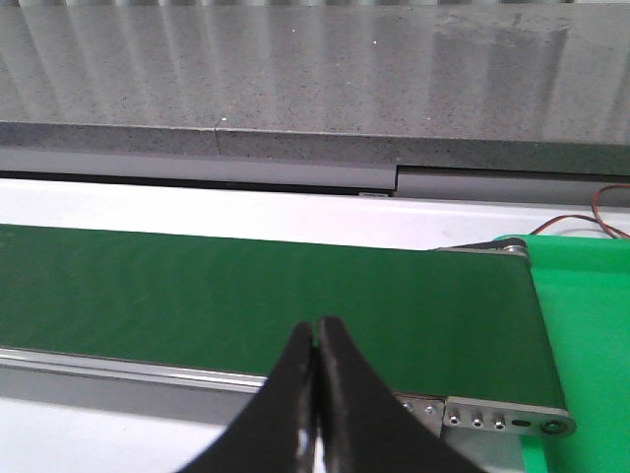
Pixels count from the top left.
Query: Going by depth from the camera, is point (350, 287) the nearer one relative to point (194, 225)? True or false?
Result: true
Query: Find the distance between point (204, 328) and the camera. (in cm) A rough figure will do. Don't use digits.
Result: thirty-eight centimetres
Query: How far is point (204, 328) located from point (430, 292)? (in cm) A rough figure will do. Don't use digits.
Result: nineteen centimetres
